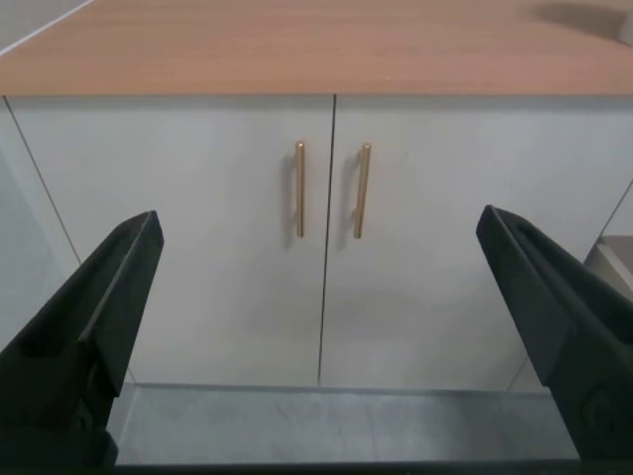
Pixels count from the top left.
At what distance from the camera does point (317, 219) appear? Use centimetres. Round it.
62 cm.
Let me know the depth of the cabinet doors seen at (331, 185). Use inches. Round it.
23 in.
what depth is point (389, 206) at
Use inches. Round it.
24 in.
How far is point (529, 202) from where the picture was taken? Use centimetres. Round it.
61 cm.
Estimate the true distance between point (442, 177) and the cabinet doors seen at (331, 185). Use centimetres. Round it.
15 cm.
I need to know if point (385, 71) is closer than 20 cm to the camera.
No.
